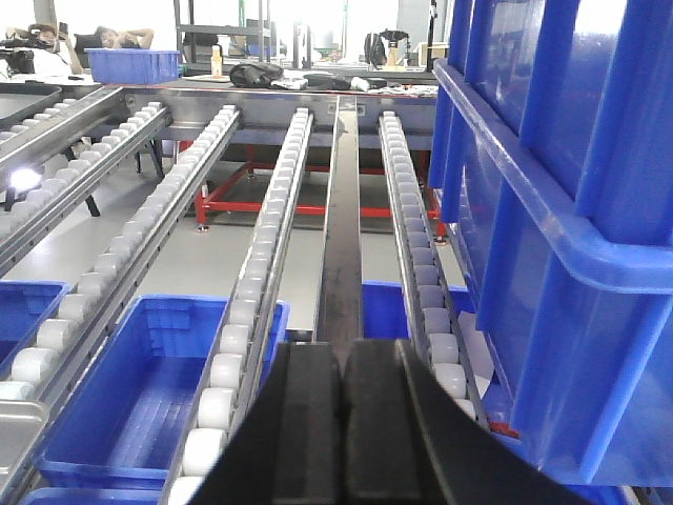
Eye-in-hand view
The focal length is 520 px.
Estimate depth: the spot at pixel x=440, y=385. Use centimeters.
That's 9.7 cm.

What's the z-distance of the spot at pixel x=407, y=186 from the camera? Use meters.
Somewhere near 0.762 m.

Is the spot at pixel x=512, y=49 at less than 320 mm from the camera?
No.

